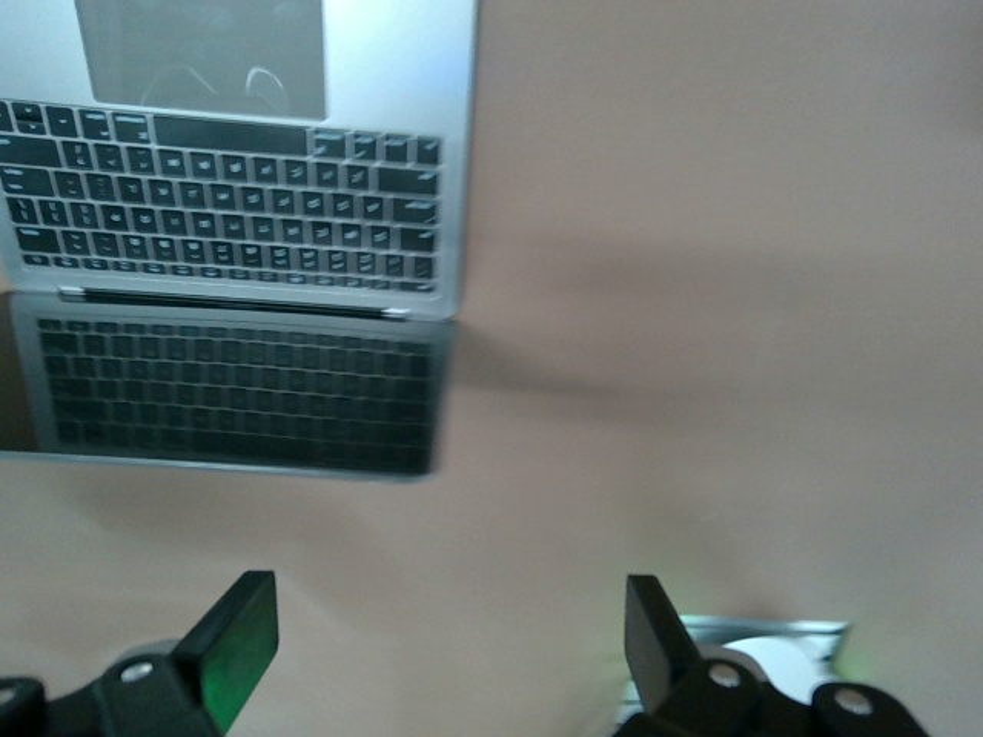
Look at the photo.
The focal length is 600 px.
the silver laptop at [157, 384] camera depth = 312 mm
